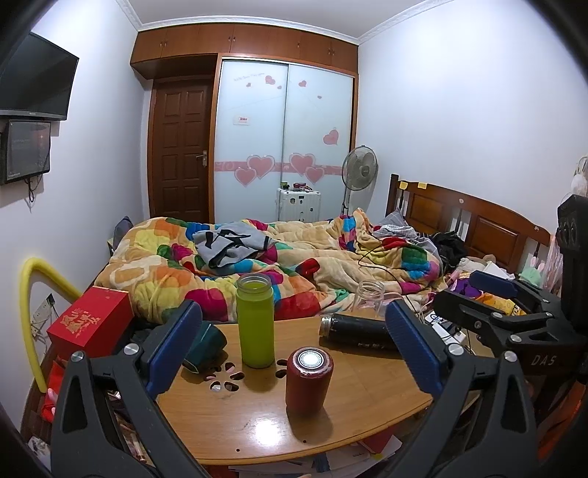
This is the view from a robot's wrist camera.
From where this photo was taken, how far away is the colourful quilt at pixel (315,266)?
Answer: Looks like 86.8 cm.
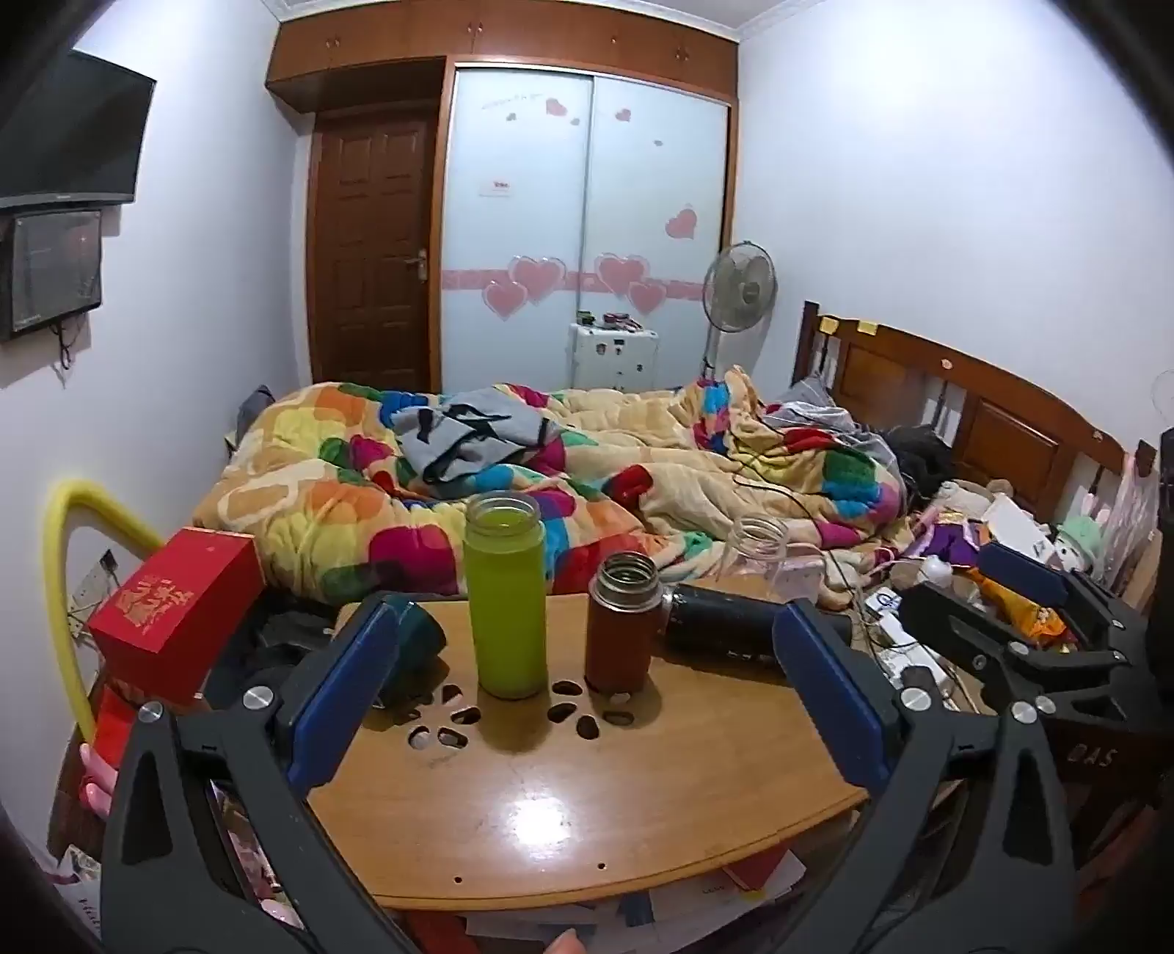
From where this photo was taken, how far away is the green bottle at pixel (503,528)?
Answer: Looks like 30.2 cm.
